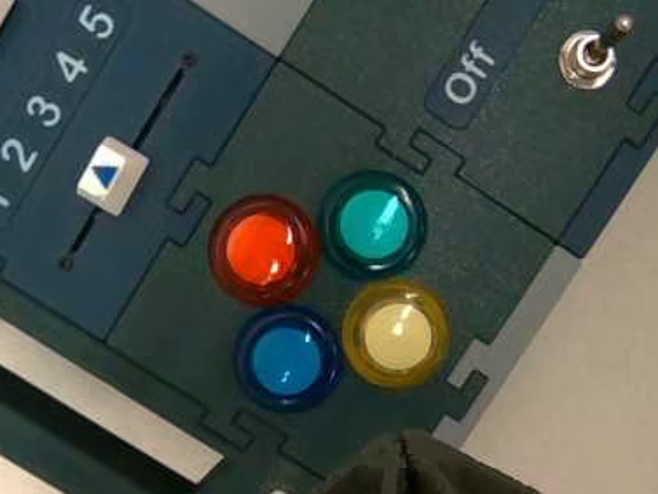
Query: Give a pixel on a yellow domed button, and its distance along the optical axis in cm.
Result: (x=397, y=336), 22.4 cm
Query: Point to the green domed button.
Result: (x=376, y=224)
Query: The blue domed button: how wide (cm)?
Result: around 3.1 cm
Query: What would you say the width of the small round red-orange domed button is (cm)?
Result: around 3.2 cm
